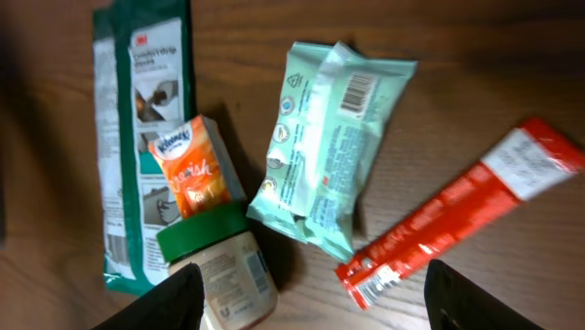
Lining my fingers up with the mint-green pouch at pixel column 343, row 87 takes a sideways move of 0.020 metres to the right.
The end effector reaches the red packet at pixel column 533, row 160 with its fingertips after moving 0.118 metres to the right, 0.009 metres up and 0.083 metres forward.
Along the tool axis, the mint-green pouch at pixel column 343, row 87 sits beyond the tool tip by 0.126 metres.
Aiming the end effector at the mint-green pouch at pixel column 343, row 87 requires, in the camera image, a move up.
